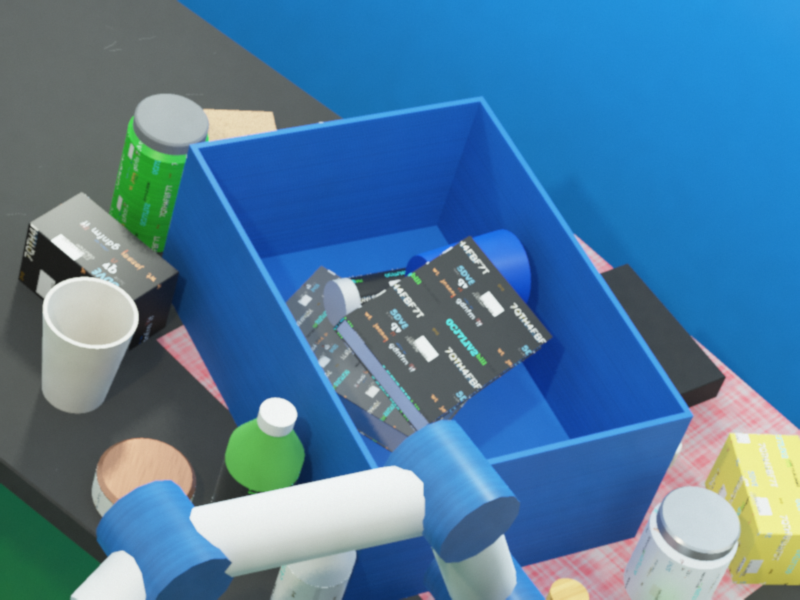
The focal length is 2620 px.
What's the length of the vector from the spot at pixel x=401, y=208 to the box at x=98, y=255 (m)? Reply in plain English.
roughly 0.33 meters
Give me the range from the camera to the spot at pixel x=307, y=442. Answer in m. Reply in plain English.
Around 2.20 meters.
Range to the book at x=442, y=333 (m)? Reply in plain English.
Maybe 2.28 meters.
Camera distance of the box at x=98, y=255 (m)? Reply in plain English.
2.32 meters or so.
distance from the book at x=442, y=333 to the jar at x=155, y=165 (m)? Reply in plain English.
They're about 0.31 meters apart.
